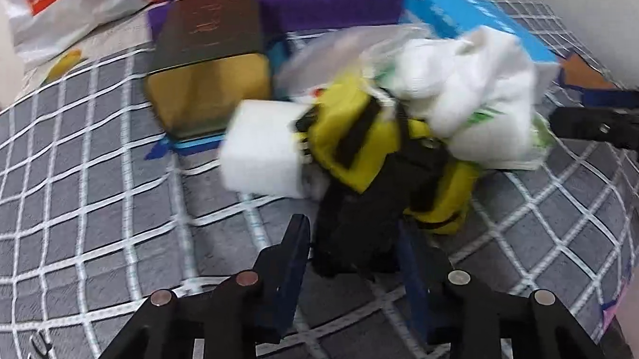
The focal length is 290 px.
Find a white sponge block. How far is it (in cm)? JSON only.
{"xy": [261, 145], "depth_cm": 14.4}
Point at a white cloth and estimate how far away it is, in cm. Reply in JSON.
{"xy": [471, 84], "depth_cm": 12.6}
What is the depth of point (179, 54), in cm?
14.6
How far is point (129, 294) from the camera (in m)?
0.108
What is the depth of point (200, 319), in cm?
6.2
